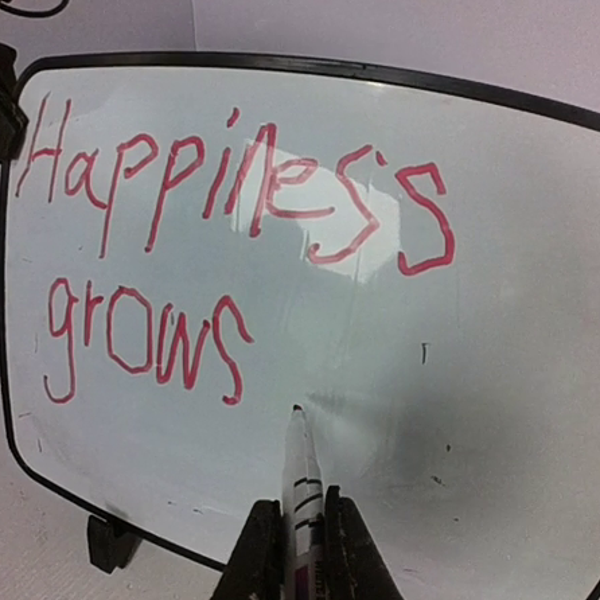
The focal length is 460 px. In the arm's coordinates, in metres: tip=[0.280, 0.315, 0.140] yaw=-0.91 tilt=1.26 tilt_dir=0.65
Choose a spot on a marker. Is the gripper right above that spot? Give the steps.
Marker: pixel (303, 480)
Spot straight below the gripper: (301, 594)
Error right in the picture: about -0.002 m
Error up in the picture: about 0.008 m
Picture right, in the arm's axes = (cos(yaw), sin(yaw)) = (cos(-0.91), sin(-0.91)) = (0.614, -0.790)
Picture up, in the arm's axes = (-sin(yaw), cos(yaw)) = (0.790, 0.614)
Move = error right * picture right + error up * picture up = -0.002 * (0.614, -0.790) + 0.008 * (0.790, 0.614) = (0.005, 0.006) m
New position = tip + move = (0.280, 0.315) + (0.005, 0.006) = (0.285, 0.321) m
Distance to move = sqrt(0.005^2 + 0.006^2) = 0.008 m
Lined up (within 0.02 m)? 0.008 < 0.02, so yes
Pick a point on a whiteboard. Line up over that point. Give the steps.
Whiteboard: pixel (482, 277)
Spot straight below the gripper: (301, 594)
Error right in the picture: about 0.052 m
Error up in the picture: about 0.065 m
Picture right, in the arm's axes = (cos(yaw), sin(yaw)) = (cos(-0.91), sin(-0.91)) = (0.614, -0.790)
Picture up, in the arm's axes = (-sin(yaw), cos(yaw)) = (0.790, 0.614)
Move = error right * picture right + error up * picture up = 0.052 * (0.614, -0.790) + 0.065 * (0.790, 0.614) = (0.083, -0.001) m
New position = tip + move = (0.280, 0.315) + (0.083, -0.001) = (0.363, 0.314) m
Distance to move = sqrt(0.083^2 + (-0.001)^2) = 0.083 m
Lined up before the move (within 0.02 m)? 0.083 >= 0.02, so no
